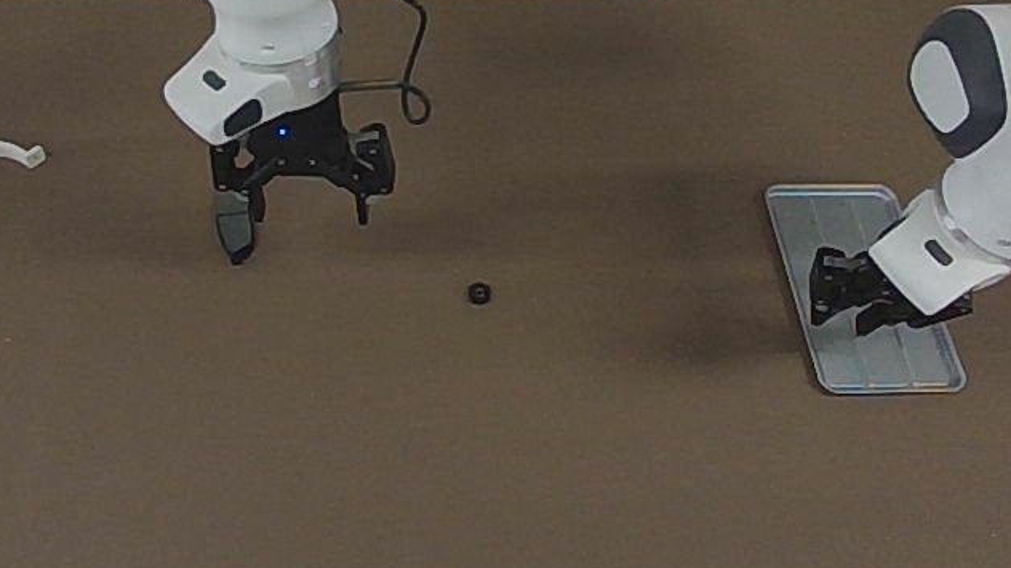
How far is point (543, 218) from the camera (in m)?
1.047
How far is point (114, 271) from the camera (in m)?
0.997
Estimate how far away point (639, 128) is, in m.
1.124
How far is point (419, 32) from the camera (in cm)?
121.2
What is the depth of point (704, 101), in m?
1.140
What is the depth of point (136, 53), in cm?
117.5
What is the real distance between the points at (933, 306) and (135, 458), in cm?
66.6
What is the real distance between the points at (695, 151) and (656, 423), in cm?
33.4
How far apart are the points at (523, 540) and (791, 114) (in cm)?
59.0
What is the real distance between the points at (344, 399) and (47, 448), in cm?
27.2
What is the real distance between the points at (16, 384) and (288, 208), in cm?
31.7
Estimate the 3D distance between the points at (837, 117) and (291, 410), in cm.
70.3
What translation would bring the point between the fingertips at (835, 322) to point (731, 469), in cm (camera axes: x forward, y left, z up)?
-2.8, 10.7, -12.9
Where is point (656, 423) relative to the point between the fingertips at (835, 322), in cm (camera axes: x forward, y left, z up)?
-0.3, 16.8, -9.3
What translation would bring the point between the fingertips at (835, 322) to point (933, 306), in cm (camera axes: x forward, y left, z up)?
-21.3, 2.5, 4.2
